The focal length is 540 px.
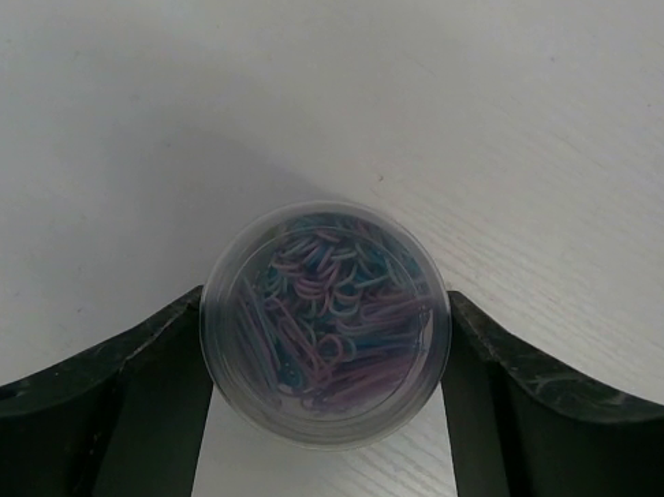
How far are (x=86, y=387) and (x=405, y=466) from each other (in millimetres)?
126

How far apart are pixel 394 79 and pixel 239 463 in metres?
0.14

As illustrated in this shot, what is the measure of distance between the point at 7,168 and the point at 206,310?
0.10m

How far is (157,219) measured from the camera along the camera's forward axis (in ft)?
0.58

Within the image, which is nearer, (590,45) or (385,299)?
(385,299)

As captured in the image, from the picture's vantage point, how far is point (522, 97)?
17.3cm

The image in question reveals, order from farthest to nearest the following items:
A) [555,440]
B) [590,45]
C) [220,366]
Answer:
[590,45] → [220,366] → [555,440]

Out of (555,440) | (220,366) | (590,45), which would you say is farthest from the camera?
(590,45)

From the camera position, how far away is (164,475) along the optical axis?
4.15 inches

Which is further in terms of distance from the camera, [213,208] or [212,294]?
[213,208]

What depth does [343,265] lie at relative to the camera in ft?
0.41

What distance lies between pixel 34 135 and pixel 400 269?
0.13 metres

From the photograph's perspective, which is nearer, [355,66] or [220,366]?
[220,366]

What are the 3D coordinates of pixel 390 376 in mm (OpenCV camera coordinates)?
(14, 30, 124)

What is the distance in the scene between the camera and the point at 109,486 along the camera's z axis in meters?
0.08

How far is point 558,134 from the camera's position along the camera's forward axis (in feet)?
0.57

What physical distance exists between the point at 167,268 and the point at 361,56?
93mm

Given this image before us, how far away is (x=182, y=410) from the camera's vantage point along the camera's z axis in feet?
0.38

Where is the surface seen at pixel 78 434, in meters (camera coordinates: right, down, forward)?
(-0.034, 0.025, 0.073)

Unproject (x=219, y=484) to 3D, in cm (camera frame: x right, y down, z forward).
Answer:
(-3.7, 7.8, 17.9)

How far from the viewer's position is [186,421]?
0.388 ft

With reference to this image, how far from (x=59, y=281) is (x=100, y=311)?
1.7 centimetres

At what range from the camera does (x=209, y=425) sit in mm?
178
